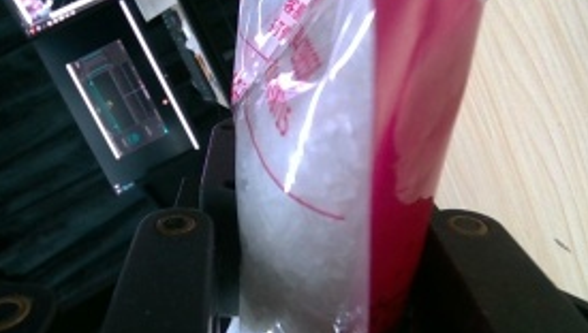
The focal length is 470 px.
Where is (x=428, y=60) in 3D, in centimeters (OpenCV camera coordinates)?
(1.7, -1.4, 6.0)

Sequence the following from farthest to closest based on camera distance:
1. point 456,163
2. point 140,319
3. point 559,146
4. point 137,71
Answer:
point 137,71, point 456,163, point 559,146, point 140,319

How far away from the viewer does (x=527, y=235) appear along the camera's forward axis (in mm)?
436

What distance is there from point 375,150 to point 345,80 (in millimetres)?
10

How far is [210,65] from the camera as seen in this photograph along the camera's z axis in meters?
1.585

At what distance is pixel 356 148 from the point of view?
6.3cm

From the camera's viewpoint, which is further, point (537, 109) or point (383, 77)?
point (537, 109)

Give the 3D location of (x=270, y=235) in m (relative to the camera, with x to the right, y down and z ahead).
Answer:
(-0.004, 0.011, 0.075)

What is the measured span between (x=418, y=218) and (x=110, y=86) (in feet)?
7.959

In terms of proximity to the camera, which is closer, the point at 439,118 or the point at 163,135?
the point at 439,118

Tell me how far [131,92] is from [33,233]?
138.2cm

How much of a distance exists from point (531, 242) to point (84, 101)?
7.465 ft

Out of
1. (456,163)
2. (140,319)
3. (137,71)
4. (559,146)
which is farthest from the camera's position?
(137,71)

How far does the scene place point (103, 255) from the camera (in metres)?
3.042

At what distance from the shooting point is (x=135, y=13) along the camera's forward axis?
2.168 metres

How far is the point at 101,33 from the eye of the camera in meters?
2.189

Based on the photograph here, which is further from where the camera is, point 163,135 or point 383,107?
point 163,135

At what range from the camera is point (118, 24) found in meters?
2.189

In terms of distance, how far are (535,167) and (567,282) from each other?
117mm

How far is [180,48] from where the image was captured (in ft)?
6.345

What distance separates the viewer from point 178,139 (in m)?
2.383

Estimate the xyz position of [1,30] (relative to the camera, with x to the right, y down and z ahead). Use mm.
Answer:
(-1825, -846, 2755)

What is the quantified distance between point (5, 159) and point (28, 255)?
2.143ft
